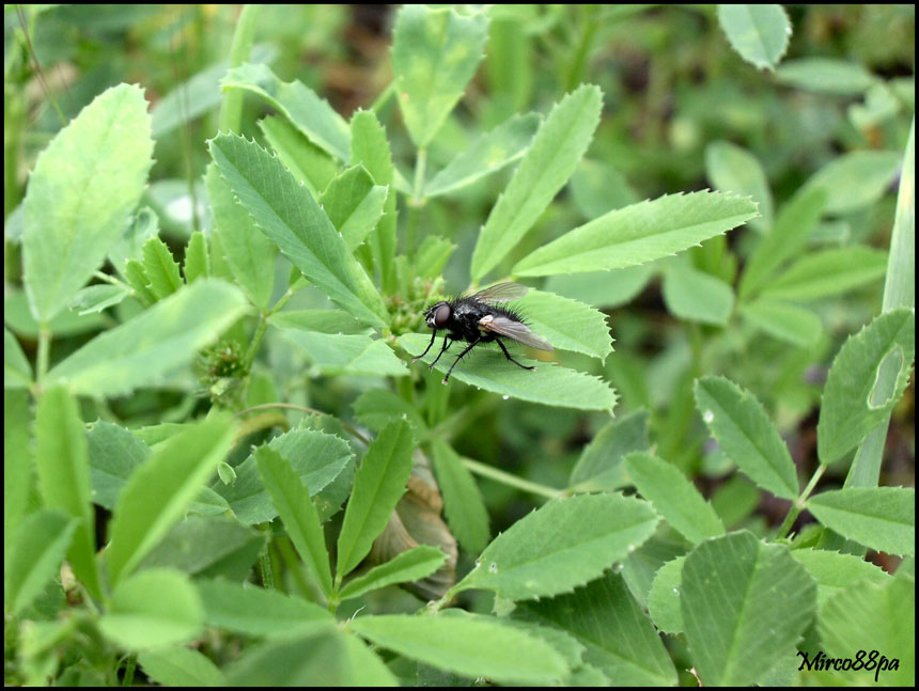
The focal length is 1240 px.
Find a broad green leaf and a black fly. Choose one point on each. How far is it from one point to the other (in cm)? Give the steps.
Broad green leaf: pixel (639, 234), depth ≈ 12.1 cm
Black fly: pixel (481, 323), depth ≈ 12.0 cm
Offset in the image plane ≈ 1.8 cm
Depth offset = 12.1 - 12.0 = 0.1 cm
Straight-line distance = √(offset in the image plane² + depth offset²) = √(1.8² + 0.1²) = 1.8 cm
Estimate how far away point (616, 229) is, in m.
0.123
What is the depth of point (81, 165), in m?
0.103
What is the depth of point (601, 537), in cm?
10.4
